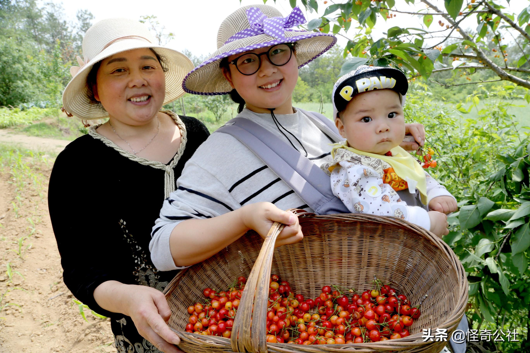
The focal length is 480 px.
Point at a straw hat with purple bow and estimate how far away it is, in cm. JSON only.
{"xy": [254, 37], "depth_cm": 100.4}
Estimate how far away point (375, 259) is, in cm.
102.5
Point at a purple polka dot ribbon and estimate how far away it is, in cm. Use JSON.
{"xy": [269, 24], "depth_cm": 101.8}
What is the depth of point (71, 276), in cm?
104.4
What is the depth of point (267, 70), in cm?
100.8
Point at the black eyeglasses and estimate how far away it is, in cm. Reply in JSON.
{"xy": [255, 59], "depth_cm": 101.3}
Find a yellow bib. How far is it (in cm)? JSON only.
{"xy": [396, 163], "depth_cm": 103.6}
